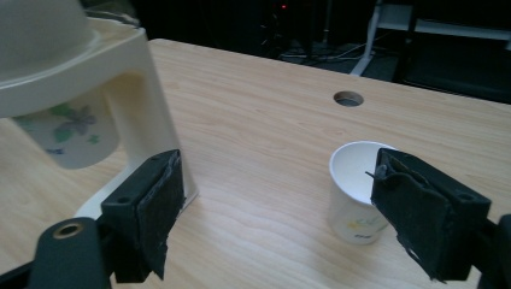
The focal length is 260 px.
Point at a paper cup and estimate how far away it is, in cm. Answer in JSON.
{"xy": [357, 220], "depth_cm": 22.2}
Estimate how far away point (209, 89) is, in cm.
49.1
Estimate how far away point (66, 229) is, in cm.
6.0
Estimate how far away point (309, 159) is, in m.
0.34
